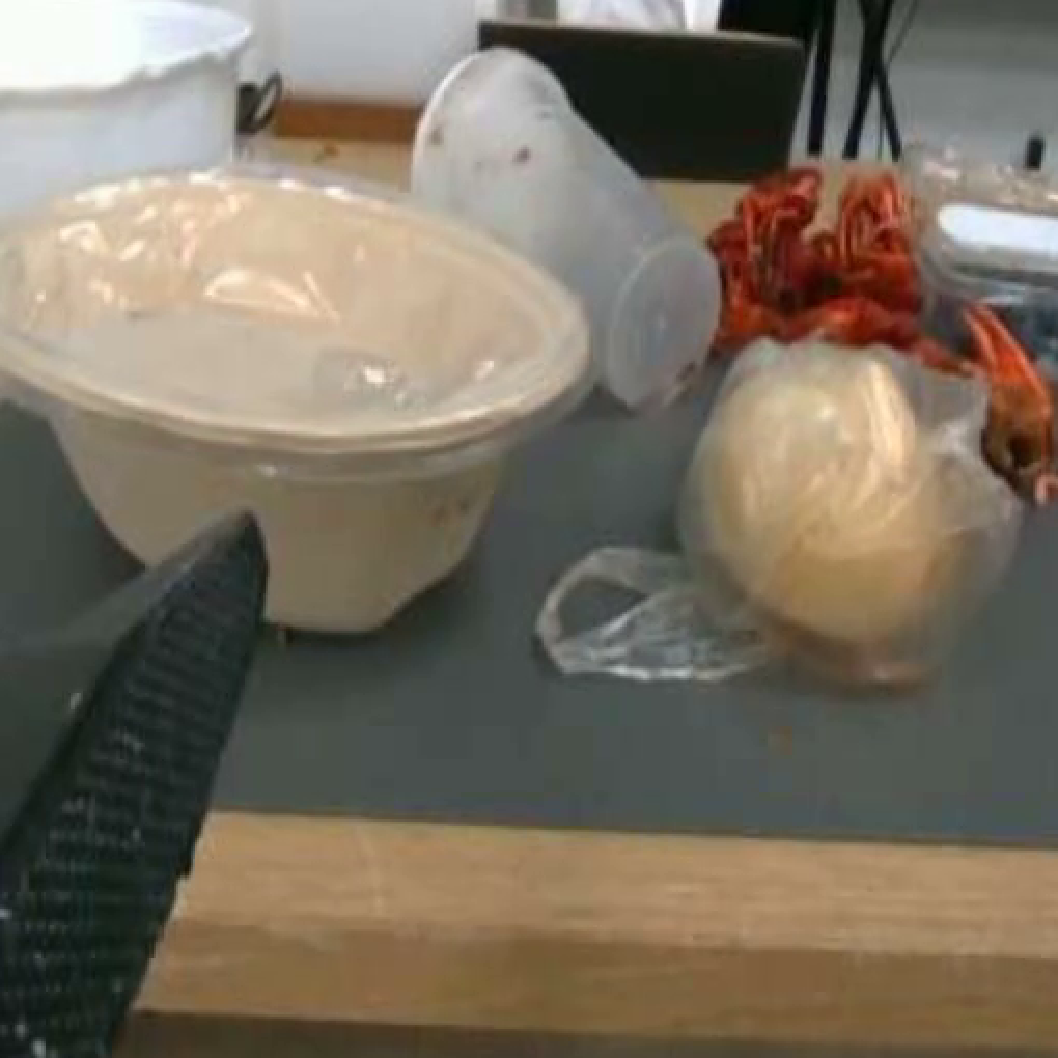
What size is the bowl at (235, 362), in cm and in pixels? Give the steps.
Actual span ≈ 13.2 cm
Opposite edges: (112, 532), (365, 185)
Apparent span = √((365 − 112)² + (532 − 185)²) = 429 px
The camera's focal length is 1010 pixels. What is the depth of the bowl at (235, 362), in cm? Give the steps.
Depth = focal length × actual span / apparent span = 1010 × 13.2 / 429 = 31.1 cm
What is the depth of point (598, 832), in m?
0.229
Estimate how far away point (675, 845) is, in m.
0.227
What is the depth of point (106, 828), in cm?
8.4
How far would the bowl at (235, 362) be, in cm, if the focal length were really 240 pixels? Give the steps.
Depth = focal length × actual span / apparent span = 240 × 13.2 / 429 = 7.4 cm
